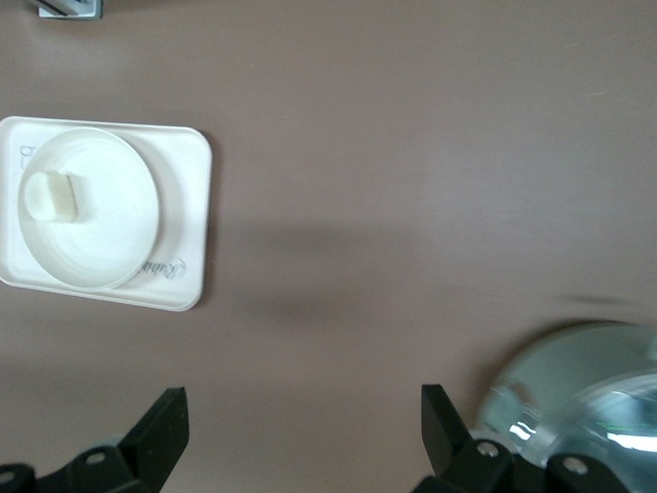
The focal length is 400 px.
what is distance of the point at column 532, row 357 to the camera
15.5 inches from the camera.
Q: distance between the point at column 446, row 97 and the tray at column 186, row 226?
Straight line: 13.1 inches.
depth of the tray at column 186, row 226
19.0 inches, roughly.
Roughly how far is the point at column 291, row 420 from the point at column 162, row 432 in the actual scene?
15.1 inches
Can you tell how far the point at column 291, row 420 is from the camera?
I'd estimate 18.9 inches.
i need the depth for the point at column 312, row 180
Close to 17.9 inches.
